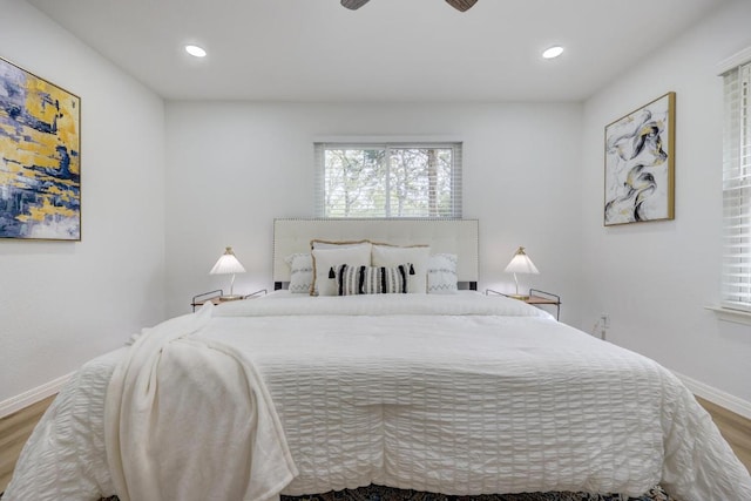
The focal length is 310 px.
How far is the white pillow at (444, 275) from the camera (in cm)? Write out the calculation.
Edges: (442, 253), (442, 293)
Physical span ≈ 34.9 cm
Span in the image = 293 − 253 = 40 px
Depth = focal length × physical span / span in the image = 310 × 34.9 / 40 = 270.5 cm
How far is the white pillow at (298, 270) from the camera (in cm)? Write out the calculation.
Edges: (298, 252), (302, 293)
Physical span ≈ 35.5 cm
Span in the image = √((302 − 298)² + (293 − 252)²) = 41 px
Depth = focal length × physical span / span in the image = 310 × 35.5 / 41 = 268.4 cm
